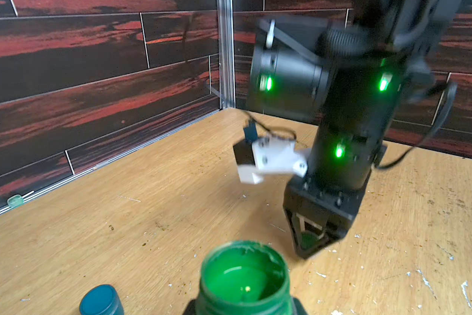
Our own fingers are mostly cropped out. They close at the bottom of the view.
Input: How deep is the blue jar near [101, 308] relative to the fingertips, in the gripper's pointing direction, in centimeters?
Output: 9.3 cm
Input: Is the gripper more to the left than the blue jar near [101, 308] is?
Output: no
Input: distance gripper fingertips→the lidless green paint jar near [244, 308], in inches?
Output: 1.3 in
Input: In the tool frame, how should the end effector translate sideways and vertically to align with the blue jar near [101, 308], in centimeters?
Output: 13.0 cm left, 13.1 cm down
